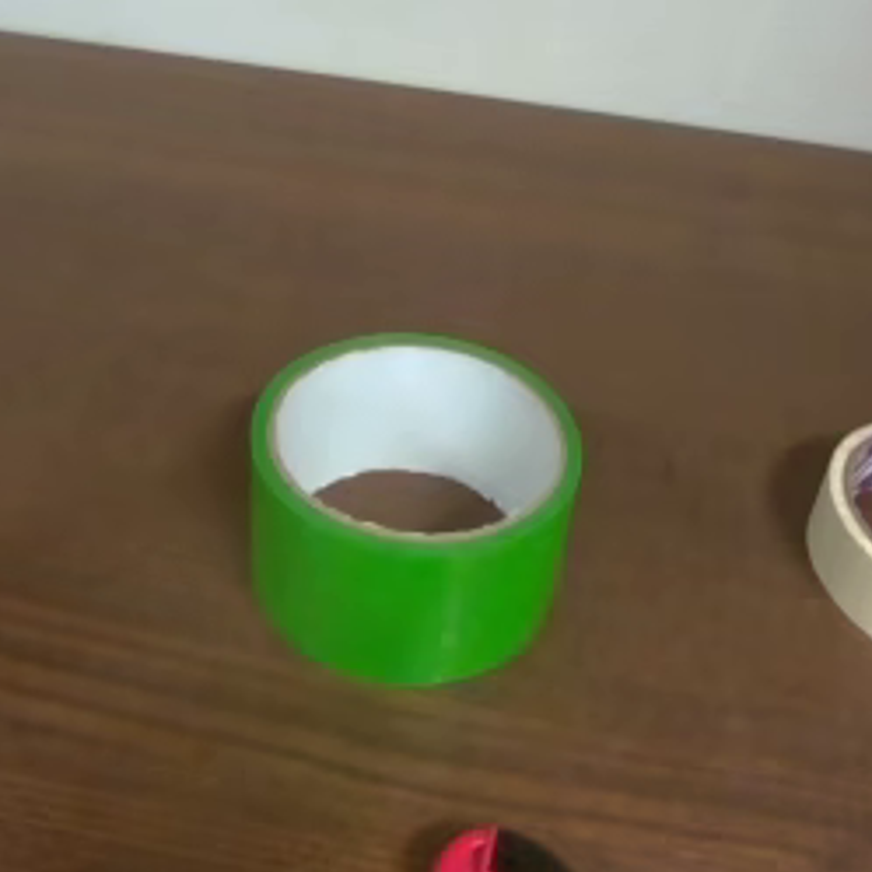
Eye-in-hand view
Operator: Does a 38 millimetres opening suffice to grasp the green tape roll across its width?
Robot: no
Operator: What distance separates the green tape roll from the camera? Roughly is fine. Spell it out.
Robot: two hundred eighty-two millimetres
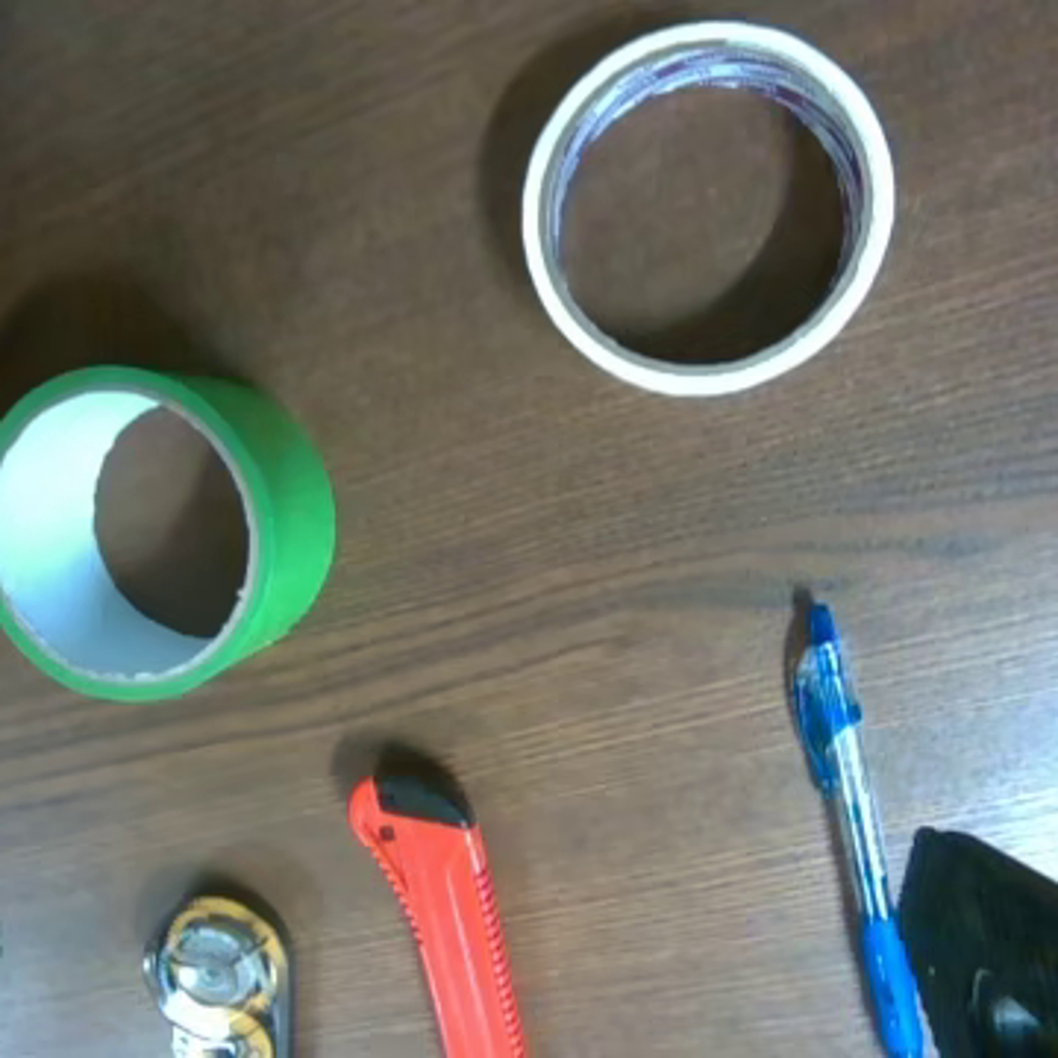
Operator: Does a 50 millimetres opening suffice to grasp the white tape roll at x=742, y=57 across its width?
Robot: no
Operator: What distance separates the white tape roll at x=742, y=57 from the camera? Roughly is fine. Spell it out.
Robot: two hundred thirty-seven millimetres
